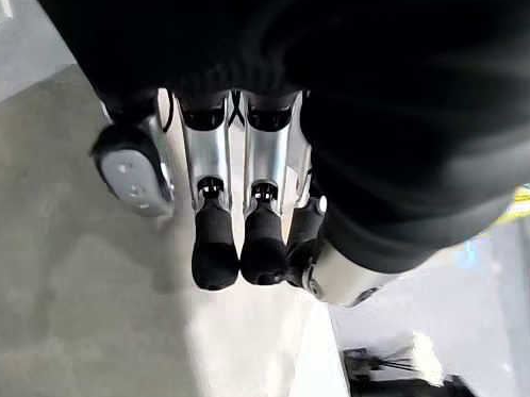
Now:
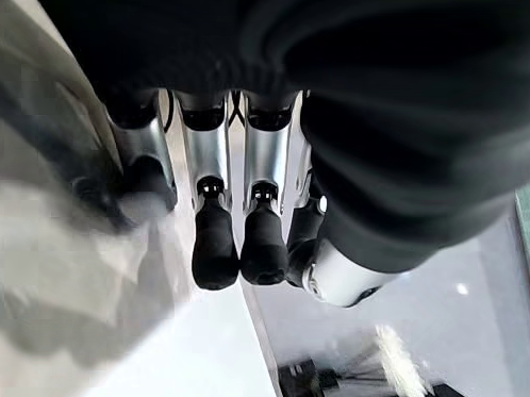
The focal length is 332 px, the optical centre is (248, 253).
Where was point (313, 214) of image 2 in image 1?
on the gripper
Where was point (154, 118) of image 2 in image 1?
on the gripper
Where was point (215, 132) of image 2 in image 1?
on the gripper
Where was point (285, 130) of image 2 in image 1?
on the gripper
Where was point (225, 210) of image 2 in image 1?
on the gripper
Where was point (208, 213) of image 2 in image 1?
on the gripper
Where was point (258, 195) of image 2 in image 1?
on the gripper
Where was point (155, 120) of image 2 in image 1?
on the gripper
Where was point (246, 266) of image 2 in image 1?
on the gripper
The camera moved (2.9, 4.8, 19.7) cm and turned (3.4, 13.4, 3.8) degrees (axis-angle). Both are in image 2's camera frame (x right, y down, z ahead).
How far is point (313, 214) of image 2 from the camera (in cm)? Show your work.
Same point in image 1: it moves with the camera, so can't triangulate
Depth ≈ 13.1 cm
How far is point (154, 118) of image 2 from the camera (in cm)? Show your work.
Same point in image 1: it moves with the camera, so can't triangulate
Depth ≈ 9.0 cm
